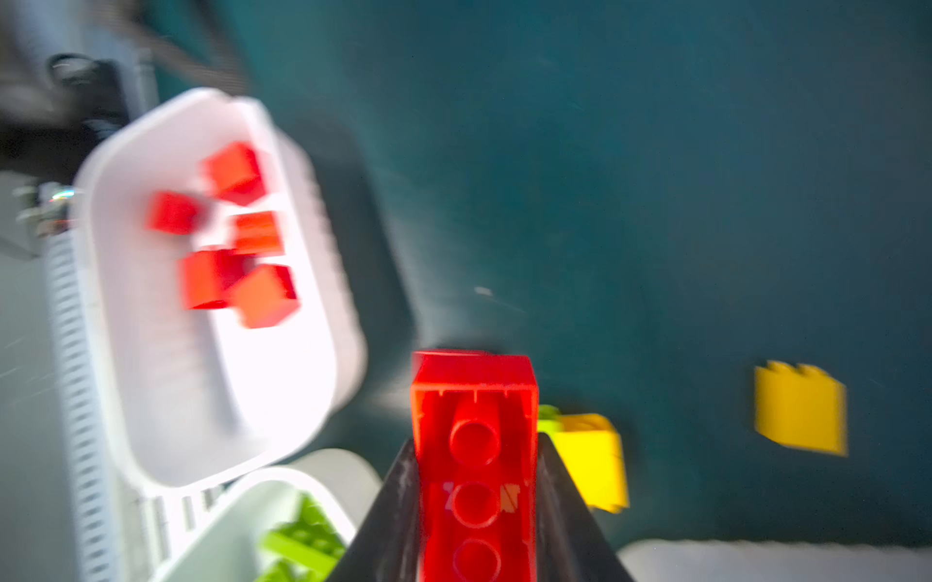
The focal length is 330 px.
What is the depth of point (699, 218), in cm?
22.4
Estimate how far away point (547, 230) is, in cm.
24.3
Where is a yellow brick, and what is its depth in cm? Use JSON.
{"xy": [801, 396], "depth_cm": 19.1}
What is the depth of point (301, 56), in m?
0.303
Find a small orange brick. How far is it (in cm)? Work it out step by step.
Pixel: (257, 239)
Edge pixels: (255, 213), (259, 255)
Size in the image = √((259 - 255)² + (255 - 213)²) = 42 px
Real size ≈ 3.2 cm
Distance = focal length × real size / size in the image = 330 × 3.2 / 42 = 25.1 cm
